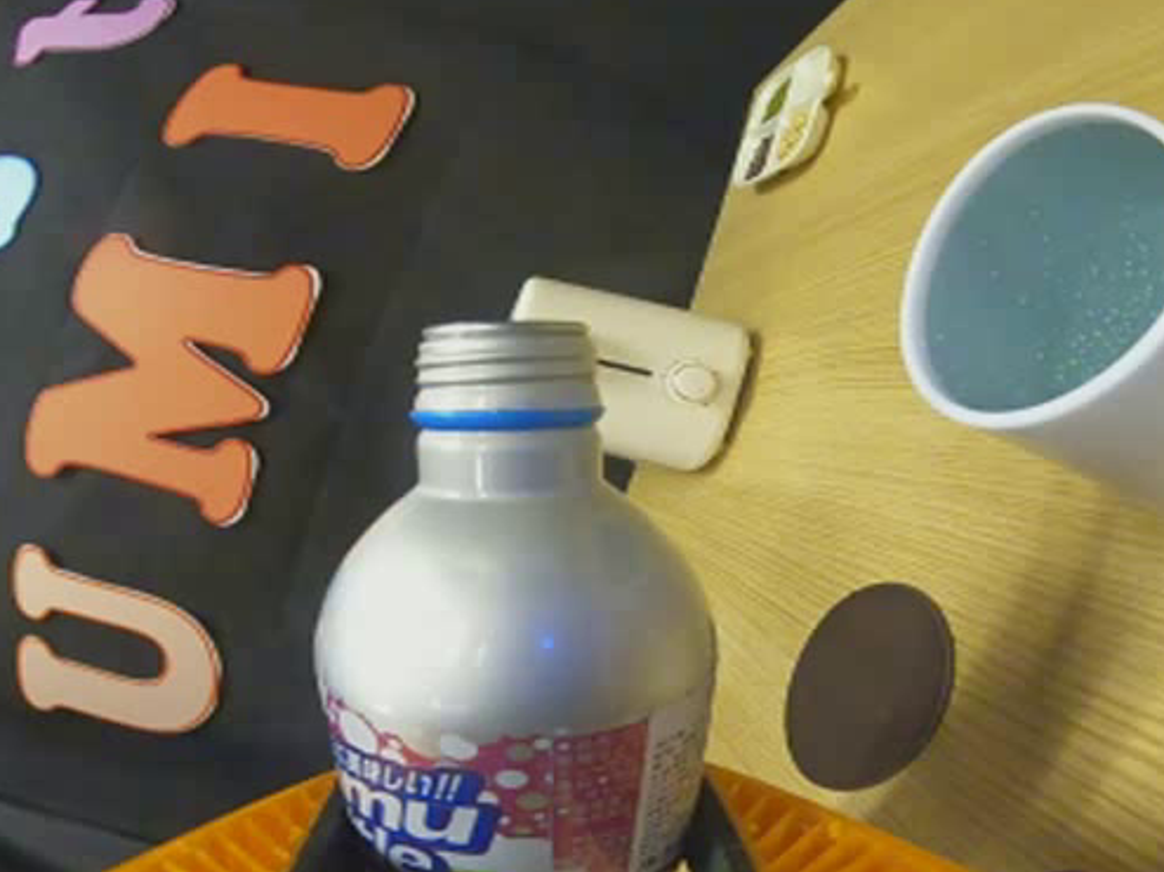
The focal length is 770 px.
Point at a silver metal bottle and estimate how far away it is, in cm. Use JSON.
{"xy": [514, 621], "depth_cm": 10.1}
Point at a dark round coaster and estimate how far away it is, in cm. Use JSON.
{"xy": [868, 684], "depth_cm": 27.6}
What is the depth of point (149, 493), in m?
0.802
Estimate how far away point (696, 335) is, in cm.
45.6
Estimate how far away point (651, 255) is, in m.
0.750
